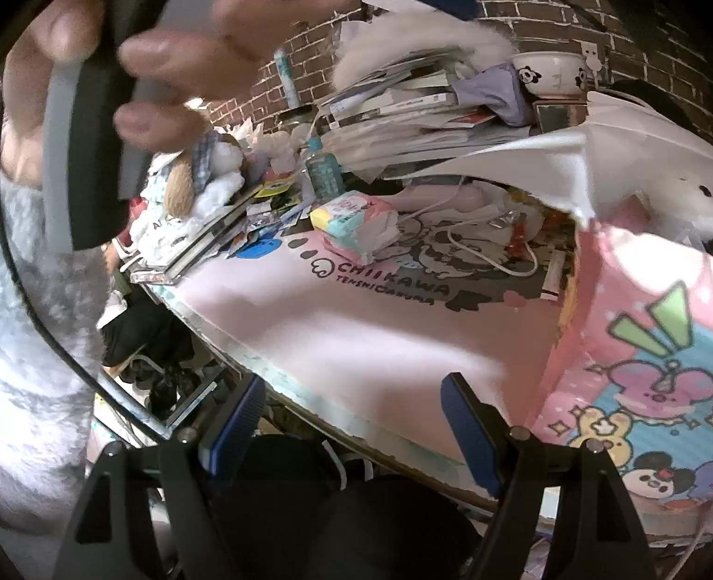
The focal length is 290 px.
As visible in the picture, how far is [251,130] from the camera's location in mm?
850

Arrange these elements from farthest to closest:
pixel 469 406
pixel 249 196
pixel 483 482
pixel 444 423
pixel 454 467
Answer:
1. pixel 249 196
2. pixel 444 423
3. pixel 454 467
4. pixel 469 406
5. pixel 483 482

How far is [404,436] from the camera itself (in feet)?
0.497

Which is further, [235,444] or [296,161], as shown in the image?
[296,161]

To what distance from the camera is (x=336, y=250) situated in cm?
31.2

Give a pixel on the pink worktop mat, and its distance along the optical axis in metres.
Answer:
(355,320), 0.237 metres

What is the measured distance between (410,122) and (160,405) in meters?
1.243

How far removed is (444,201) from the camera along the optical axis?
1.035 feet

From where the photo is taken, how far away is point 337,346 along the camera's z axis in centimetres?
22.0

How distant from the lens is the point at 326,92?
0.706m

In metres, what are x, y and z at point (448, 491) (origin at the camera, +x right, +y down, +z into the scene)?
(0.051, 0.110, 0.122)

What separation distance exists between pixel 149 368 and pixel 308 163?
1.190 m

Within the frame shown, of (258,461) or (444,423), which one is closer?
(444,423)

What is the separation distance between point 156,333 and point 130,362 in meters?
0.187

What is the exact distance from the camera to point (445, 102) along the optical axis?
1.022 feet

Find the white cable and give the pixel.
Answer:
[489,260]

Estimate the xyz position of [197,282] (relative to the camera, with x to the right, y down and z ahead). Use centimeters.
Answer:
(-23.2, -1.2, 37.0)

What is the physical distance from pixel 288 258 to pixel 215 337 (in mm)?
135

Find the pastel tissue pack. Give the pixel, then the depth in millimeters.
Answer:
[355, 225], 264 millimeters

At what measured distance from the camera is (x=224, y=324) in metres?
0.278
